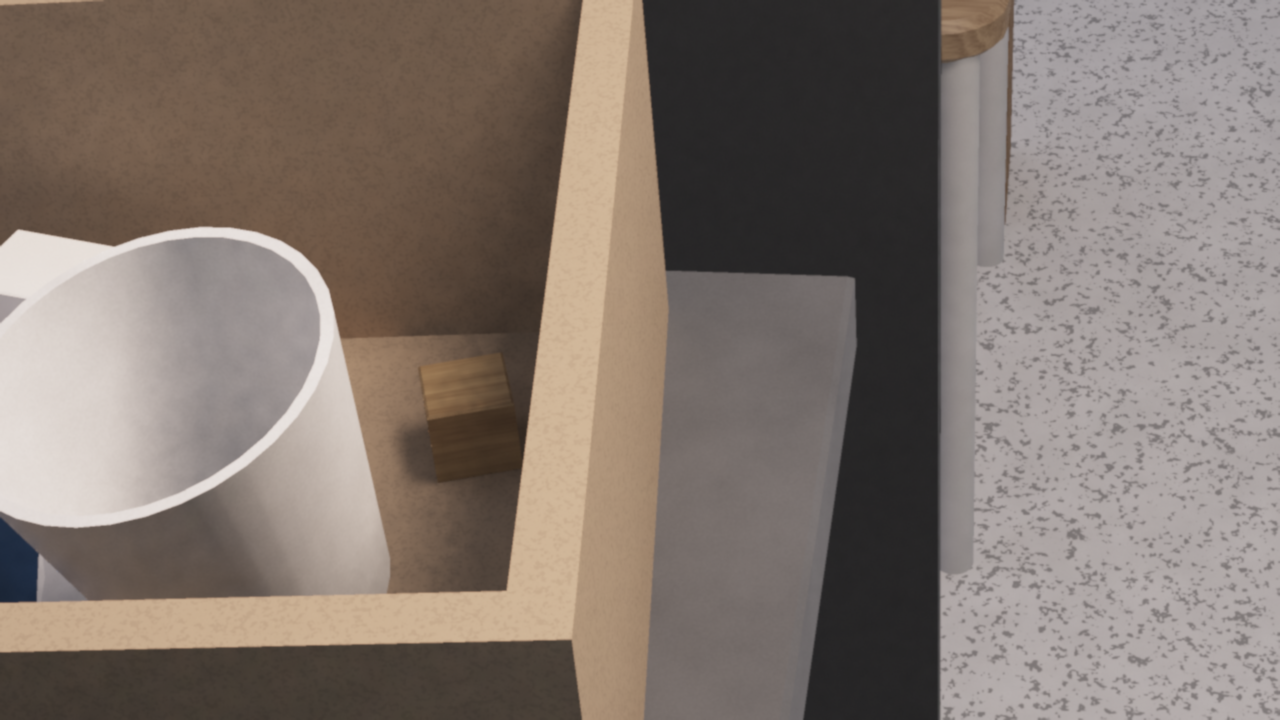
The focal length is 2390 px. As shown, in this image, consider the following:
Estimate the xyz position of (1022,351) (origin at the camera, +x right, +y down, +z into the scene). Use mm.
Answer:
(309, -7, 1935)

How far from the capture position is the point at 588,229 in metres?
0.542

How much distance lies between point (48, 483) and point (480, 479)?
14.2 centimetres

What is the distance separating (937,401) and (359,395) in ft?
1.425

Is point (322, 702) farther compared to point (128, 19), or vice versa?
point (128, 19)

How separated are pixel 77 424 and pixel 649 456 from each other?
15.1 centimetres

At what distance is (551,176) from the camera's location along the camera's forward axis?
67.3 cm

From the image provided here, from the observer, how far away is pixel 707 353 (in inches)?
27.47

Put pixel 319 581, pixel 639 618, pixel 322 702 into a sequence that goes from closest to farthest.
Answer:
pixel 322 702 < pixel 319 581 < pixel 639 618

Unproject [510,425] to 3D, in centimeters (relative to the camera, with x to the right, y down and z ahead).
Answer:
(-3.5, 1.8, 64.8)

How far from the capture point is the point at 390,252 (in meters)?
0.692

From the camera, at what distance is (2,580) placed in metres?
0.568

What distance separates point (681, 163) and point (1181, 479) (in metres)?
0.897

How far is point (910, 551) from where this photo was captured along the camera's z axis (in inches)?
44.35

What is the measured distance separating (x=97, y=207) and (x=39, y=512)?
206mm

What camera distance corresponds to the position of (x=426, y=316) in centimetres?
70.5

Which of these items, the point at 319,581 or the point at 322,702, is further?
the point at 319,581

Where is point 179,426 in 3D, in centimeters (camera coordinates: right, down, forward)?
(-11.1, 1.6, 57.7)

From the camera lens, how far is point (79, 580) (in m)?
0.519

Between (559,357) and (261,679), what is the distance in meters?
0.099

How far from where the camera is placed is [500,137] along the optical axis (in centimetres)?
66.5

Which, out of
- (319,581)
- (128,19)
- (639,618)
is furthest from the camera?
(128,19)
